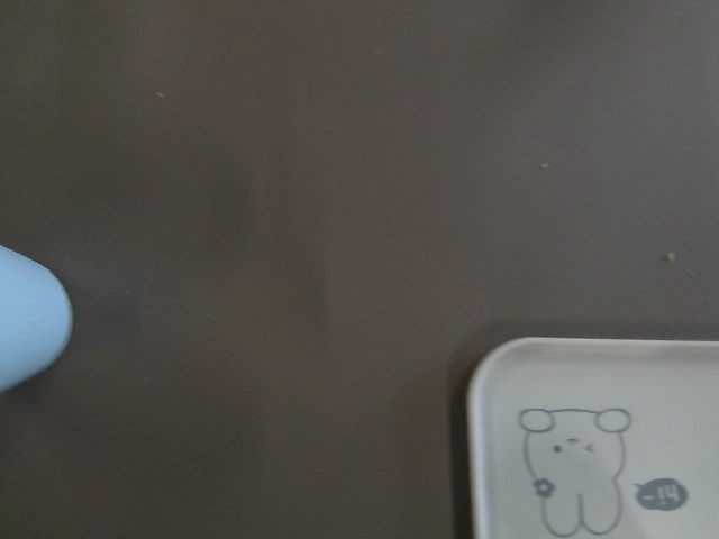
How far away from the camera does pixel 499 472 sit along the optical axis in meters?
0.27

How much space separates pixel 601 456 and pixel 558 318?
0.241 feet

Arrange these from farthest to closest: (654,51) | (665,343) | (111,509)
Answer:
1. (654,51)
2. (665,343)
3. (111,509)

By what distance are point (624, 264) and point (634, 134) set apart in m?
0.07

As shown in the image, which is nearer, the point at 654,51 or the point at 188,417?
the point at 188,417

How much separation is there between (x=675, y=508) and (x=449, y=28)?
284 millimetres

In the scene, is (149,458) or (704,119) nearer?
(149,458)

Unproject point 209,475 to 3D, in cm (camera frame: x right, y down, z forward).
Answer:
(-7.5, 10.1, 25.9)

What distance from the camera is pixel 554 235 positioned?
0.28 m

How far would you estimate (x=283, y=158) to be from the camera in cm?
27.8

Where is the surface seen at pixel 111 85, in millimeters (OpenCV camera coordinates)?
(-131, -99, 276)

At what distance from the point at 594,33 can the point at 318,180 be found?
180 mm

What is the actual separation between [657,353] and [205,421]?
0.781ft

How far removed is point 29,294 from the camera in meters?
0.23

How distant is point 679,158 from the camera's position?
0.29 meters

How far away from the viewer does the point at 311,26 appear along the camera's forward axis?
0.941 ft

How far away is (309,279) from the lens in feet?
0.89

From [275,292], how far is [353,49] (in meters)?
0.14

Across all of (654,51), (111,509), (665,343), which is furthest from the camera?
(654,51)

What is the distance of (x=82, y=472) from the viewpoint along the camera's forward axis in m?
0.26

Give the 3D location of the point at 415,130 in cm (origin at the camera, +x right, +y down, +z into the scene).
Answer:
(3.0, -7.7, 28.4)

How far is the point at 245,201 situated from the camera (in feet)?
0.90

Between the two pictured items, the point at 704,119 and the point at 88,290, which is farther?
the point at 704,119
